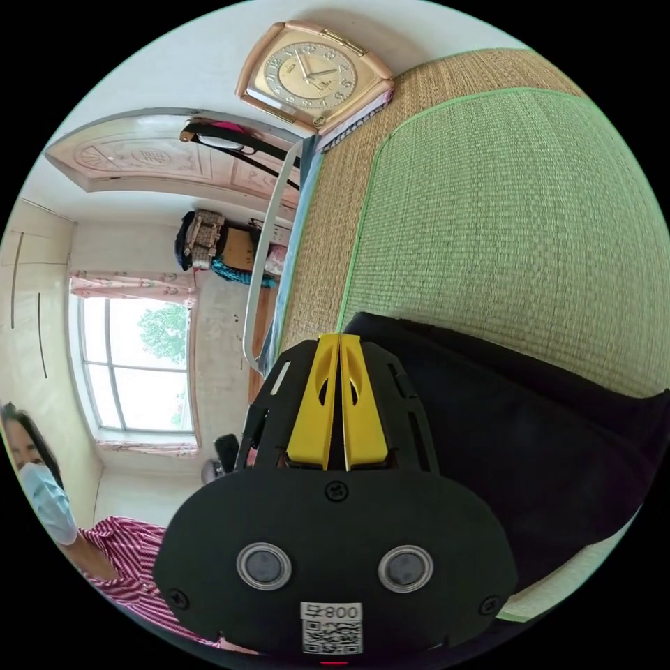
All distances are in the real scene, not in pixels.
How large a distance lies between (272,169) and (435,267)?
995 millimetres

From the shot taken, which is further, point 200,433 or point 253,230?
point 200,433

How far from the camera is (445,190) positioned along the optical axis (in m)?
0.200

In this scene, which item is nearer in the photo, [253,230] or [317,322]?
[317,322]

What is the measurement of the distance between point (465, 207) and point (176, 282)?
2.924m

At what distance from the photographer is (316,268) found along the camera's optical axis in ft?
1.526

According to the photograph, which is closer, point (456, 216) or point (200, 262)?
point (456, 216)

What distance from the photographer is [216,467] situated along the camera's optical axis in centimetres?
267.1

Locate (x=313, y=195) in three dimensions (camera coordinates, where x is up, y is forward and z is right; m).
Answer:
(0.454, 0.523, -0.080)

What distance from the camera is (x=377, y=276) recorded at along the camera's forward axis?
30.0 cm

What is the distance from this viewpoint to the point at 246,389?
2945mm

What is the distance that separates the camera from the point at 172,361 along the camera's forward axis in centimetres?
241.4

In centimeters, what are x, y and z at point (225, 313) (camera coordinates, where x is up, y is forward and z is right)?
(36.2, 246.7, -158.6)

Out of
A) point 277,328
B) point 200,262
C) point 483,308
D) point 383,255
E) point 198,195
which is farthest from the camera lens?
point 200,262

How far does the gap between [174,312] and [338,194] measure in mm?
2917

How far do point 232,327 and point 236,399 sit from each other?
119.7cm

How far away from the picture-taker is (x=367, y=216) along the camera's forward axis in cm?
32.5

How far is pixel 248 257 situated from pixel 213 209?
0.615 m

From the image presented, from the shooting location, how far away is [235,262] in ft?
5.813

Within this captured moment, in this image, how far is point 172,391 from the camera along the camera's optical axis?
8.231 ft

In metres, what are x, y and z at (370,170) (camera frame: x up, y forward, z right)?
(0.353, 0.321, 0.065)

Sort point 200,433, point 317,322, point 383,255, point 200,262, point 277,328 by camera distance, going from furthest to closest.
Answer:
point 200,433
point 200,262
point 277,328
point 317,322
point 383,255

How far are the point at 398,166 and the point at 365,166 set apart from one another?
0.111m
